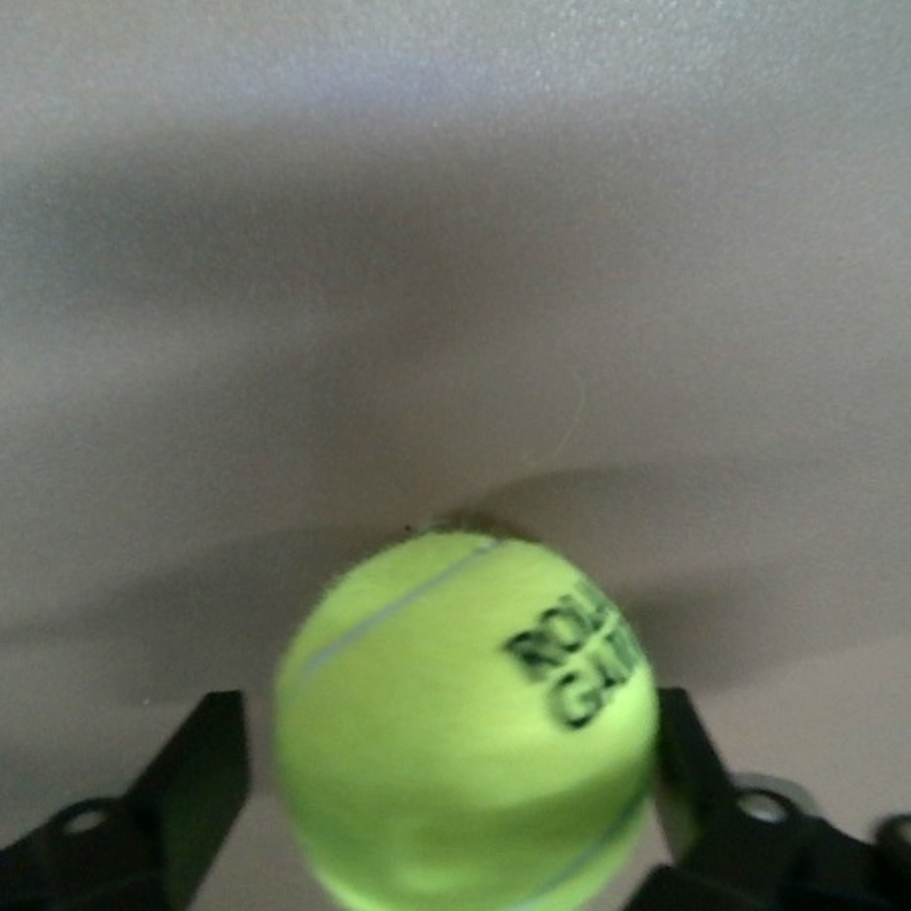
Question: Work out how far the gripper fingertips are from the ball seen at [464, 718].
Answer: 2.0 inches

